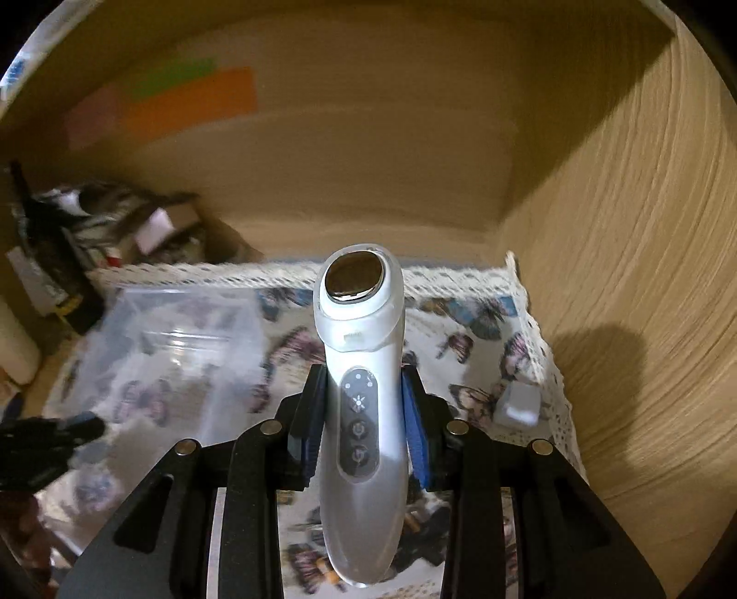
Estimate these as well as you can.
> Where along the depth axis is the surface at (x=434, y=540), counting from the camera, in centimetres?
15.0
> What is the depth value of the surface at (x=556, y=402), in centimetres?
20.3
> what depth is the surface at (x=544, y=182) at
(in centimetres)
22.9
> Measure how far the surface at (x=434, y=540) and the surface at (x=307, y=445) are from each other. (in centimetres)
16.9
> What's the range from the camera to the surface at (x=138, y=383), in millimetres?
233
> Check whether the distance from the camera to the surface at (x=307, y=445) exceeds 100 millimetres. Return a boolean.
false
